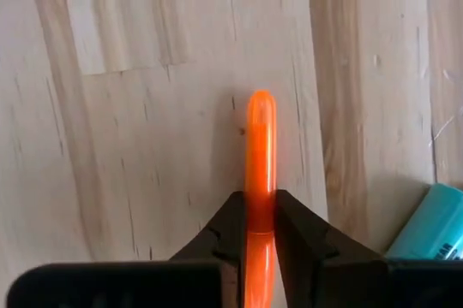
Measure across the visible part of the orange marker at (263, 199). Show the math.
True span ≈ 1.0 cm
Endpoints: (245, 199), (274, 199)
Span in pixels = 274 - 245 = 29 px
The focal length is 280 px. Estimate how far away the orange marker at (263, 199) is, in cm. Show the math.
Distance from the camera = focal length × true span / span in pixels = 280 × 1.0 / 29 = 9.7 cm
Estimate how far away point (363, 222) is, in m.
0.114
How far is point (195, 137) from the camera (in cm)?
10.1
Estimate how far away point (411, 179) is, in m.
0.112
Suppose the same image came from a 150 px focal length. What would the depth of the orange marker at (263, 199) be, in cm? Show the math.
Distance from the camera = focal length × true span / span in pixels = 150 × 1.0 / 29 = 5.2 cm
